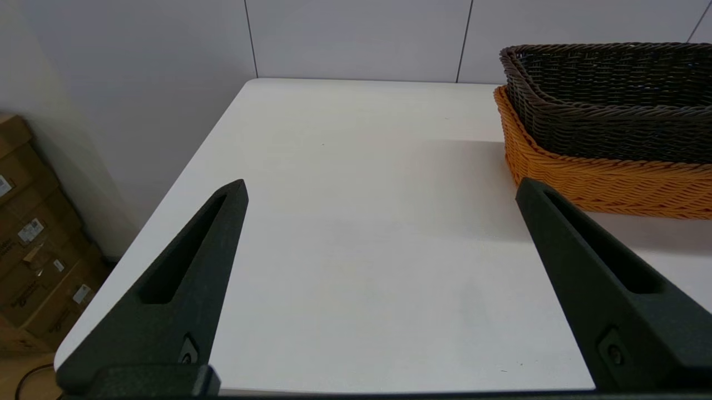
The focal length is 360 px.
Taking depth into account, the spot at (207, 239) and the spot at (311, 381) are 8.6 inches apart.
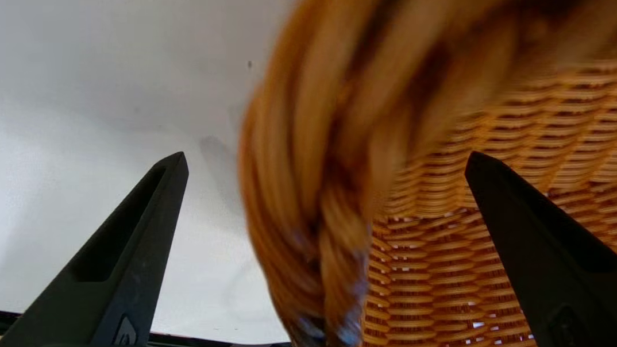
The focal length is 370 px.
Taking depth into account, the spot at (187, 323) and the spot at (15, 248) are 5.1 inches apart.
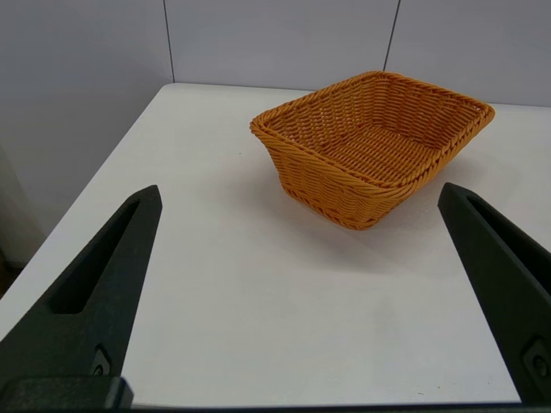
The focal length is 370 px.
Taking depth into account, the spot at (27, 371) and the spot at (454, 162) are 22.8 inches apart.
